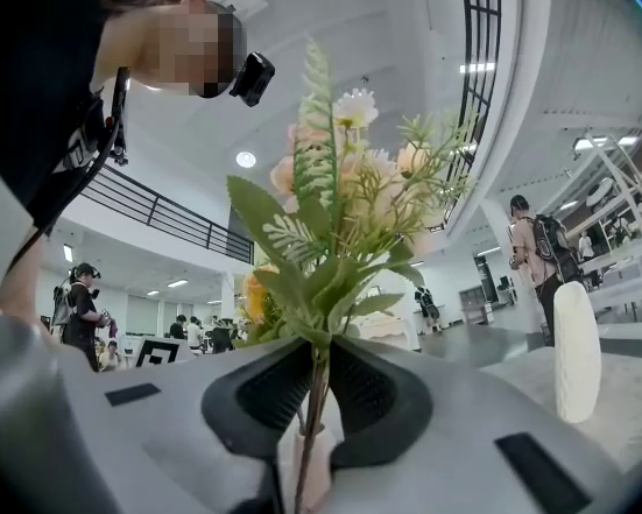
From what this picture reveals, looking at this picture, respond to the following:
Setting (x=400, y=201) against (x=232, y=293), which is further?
(x=232, y=293)

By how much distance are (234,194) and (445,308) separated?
16.974ft

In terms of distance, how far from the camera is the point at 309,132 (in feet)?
0.301

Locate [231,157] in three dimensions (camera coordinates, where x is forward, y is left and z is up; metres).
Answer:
(3.961, 2.386, 2.582)

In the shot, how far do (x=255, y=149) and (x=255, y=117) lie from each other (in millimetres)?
882

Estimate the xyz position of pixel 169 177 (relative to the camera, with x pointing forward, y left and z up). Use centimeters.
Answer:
(293.2, 331.2, 166.8)

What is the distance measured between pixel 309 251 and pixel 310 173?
1.80 inches

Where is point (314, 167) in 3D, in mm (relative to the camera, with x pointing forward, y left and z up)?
(95, 4, 52)

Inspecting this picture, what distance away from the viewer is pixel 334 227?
0.323ft

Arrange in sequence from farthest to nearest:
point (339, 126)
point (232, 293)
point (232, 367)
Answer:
point (232, 293)
point (339, 126)
point (232, 367)

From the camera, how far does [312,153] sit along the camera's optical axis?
0.094m

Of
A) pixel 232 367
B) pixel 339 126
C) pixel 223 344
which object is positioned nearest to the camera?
pixel 232 367

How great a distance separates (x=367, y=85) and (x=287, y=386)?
4623 mm

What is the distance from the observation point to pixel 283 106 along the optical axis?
312.5 cm

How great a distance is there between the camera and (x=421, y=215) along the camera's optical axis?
0.321ft

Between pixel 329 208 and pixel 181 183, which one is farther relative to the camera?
pixel 181 183

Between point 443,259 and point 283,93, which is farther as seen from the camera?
point 443,259

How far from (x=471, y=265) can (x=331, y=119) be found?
216.14 inches

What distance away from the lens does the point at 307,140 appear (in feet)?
0.304

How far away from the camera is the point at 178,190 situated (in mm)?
3098

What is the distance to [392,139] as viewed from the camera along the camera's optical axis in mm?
3966

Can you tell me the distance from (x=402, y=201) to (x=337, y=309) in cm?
7.5

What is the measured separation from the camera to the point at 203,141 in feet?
11.062
